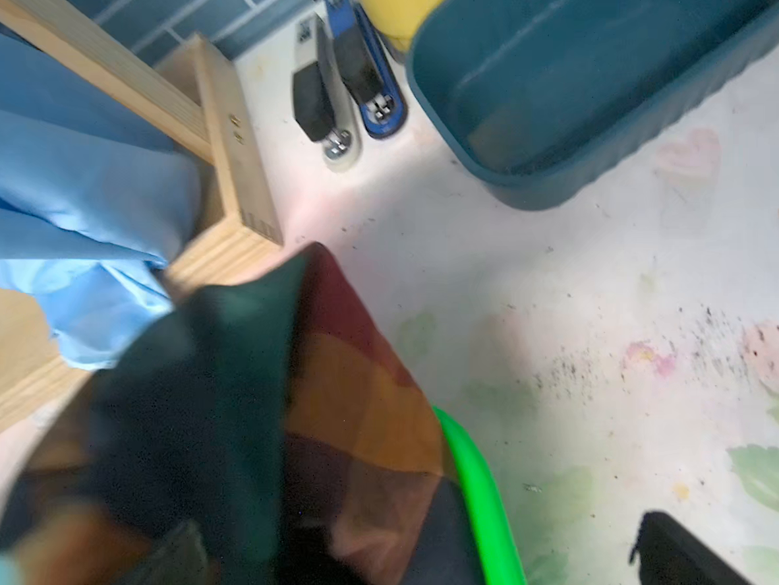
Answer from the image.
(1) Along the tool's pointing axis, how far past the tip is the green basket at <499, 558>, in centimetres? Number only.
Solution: 5.4
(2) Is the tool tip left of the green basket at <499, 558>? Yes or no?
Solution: yes
